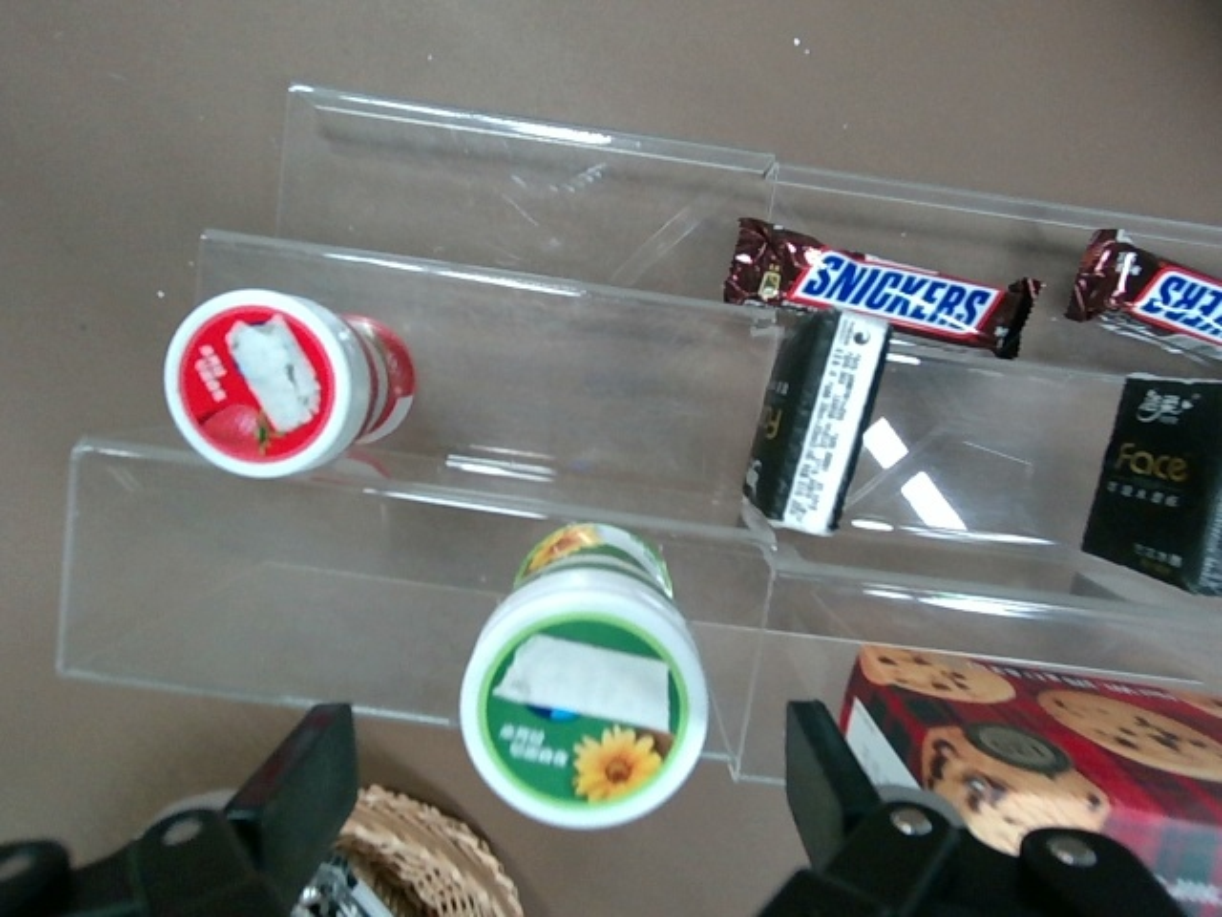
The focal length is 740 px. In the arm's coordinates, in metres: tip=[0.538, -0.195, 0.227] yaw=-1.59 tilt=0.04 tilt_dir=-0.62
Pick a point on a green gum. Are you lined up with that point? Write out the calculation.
Green gum: pixel (583, 696)
Where the gripper would land: (574, 703)
Offset right in the image ≈ 0.002 m
Offset up in the image ≈ 0.002 m
Image right, in the arm's axes = (cos(yaw), sin(yaw)) = (cos(-1.59), sin(-1.59)) = (-0.019, -1.000)
Image up, in the arm's axes = (-sin(yaw), cos(yaw)) = (1.000, -0.019)
Move = offset right × image right + offset up × image up = 0.002 × (-0.019, -1.000) + 0.002 × (1.000, -0.019) = (0.002, -0.002) m
New position = tip + move = (0.538, -0.195) + (0.002, -0.002) = (0.540, -0.197) m
Distance to move = √(0.002² + (-0.002)²) = 0.003 m
Lined up (within 0.02 m)? 0.003 < 0.02, so yes
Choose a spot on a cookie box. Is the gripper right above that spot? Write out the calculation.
Cookie box: pixel (1030, 736)
Where the gripper would land: (574, 703)
Offset right in the image ≈ 0.117 m
Offset up in the image ≈ -0.025 m
Image right, in the arm's axes = (cos(yaw), sin(yaw)) = (cos(-1.59), sin(-1.59)) = (-0.019, -1.000)
Image up, in the arm's axes = (-sin(yaw), cos(yaw)) = (1.000, -0.019)
Move = offset right × image right + offset up × image up = 0.117 × (-0.019, -1.000) + (-0.025) × (1.000, -0.019) = (-0.027, -0.117) m
New position = tip + move = (0.538, -0.195) + (-0.027, -0.117) = (0.511, -0.312) m
Distance to move = √((-0.027)² + (-0.117)²) = 0.120 m
Lined up (within 0.02 m)? 0.120 ≥ 0.02, so no
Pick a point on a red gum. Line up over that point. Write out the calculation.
Red gum: pixel (272, 377)
Where the gripper would land: (574, 703)
Offset right in the image ≈ -0.087 m
Offset up in the image ≈ 0.074 m
Image right, in the arm's axes = (cos(yaw), sin(yaw)) = (cos(-1.59), sin(-1.59)) = (-0.019, -1.000)
Image up, in the arm's axes = (-sin(yaw), cos(yaw)) = (1.000, -0.019)
Move = offset right × image right + offset up × image up = -0.087 × (-0.019, -1.000) + 0.074 × (1.000, -0.019) = (0.076, 0.086) m
New position = tip + move = (0.538, -0.195) + (0.076, 0.086) = (0.614, -0.109) m
Distance to move = √(0.076² + 0.086²) = 0.115 m
Lined up to begin with (within 0.02 m)? 0.115 ≥ 0.02, so no
